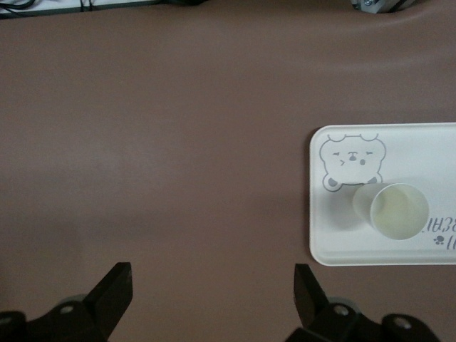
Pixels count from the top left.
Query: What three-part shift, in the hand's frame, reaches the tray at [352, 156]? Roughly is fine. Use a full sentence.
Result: For the tool tip to get to the tray, move it 20 cm to the right, 7 cm up and 27 cm forward.
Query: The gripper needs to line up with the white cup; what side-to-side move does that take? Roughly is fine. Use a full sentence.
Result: The lateral move that lines the hand up with the white cup is 26 cm to the right.
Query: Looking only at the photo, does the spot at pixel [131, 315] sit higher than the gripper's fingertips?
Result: No.
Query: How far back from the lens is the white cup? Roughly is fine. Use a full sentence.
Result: The white cup is at a depth of 42 cm.
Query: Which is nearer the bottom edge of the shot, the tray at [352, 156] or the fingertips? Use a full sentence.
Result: The fingertips are closer to the bottom edge than the tray at [352, 156].
